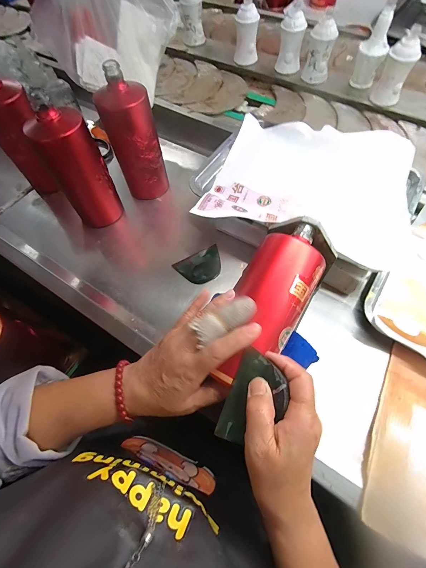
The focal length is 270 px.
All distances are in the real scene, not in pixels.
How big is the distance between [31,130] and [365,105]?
65.9 centimetres

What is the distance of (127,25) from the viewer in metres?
0.48

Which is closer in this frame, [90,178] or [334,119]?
[90,178]

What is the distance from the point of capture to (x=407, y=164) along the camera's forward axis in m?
0.47

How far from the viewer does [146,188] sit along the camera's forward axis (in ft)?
1.69

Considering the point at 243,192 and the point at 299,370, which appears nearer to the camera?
the point at 299,370

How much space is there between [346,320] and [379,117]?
482 mm

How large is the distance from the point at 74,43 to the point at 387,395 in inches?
28.75

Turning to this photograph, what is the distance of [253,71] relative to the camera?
0.69 metres

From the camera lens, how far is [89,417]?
279 mm

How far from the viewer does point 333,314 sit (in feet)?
1.36

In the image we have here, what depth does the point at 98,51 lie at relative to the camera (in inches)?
18.92

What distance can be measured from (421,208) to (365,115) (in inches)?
10.87

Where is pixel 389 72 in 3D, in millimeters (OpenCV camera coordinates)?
(368, -439, 553)

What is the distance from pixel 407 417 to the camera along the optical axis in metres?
0.33

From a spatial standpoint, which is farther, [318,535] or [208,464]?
[208,464]

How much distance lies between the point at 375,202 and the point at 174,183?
39.3cm

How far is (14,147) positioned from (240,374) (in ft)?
1.74

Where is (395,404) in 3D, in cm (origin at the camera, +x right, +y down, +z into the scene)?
(23.7, 15.7, 34.0)

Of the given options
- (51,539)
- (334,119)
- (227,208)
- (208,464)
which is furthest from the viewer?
(334,119)

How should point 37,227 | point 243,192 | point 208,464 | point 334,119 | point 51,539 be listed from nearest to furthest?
point 51,539
point 208,464
point 243,192
point 37,227
point 334,119

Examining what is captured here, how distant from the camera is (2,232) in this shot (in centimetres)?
51.9

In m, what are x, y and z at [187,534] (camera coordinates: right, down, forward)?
(-0.020, 0.191, 0.201)
